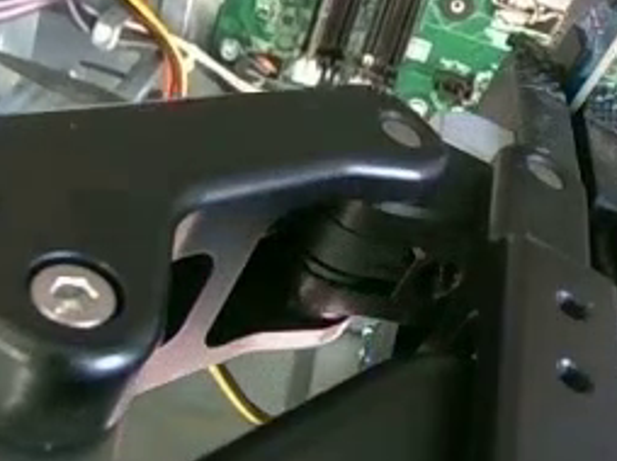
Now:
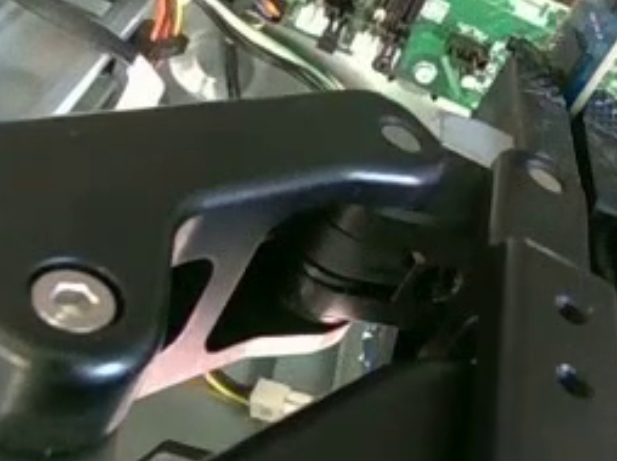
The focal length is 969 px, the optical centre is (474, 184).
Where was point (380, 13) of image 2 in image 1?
[368, 58]
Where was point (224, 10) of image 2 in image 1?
[226, 72]
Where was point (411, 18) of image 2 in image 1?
[397, 60]
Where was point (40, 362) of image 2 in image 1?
on the gripper
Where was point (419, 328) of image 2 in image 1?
on the gripper
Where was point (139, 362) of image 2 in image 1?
on the gripper
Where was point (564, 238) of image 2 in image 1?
on the gripper
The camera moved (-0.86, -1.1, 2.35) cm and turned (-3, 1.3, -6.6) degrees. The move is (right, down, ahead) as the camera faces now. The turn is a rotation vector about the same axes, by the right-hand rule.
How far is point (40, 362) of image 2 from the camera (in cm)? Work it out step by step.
Same point in image 1: it moves with the camera, so can't triangulate
Depth ≈ 6.6 cm
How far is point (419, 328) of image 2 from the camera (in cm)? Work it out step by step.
Same point in image 1: it moves with the camera, so can't triangulate
Depth ≈ 11.0 cm
